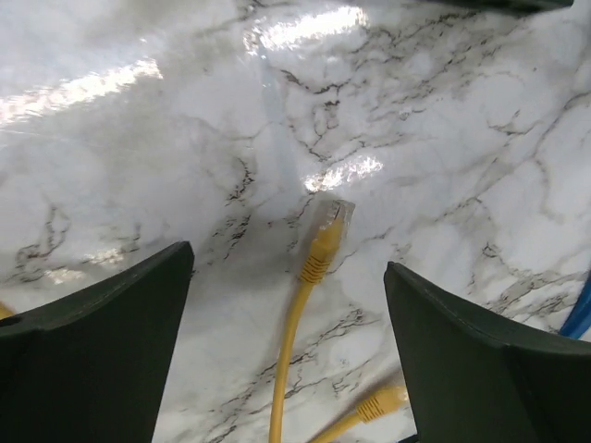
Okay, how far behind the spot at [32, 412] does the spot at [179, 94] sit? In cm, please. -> 7.7 centimeters
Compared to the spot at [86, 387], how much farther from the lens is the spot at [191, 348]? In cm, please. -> 9.7 centimeters
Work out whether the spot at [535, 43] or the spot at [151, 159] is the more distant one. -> the spot at [535, 43]
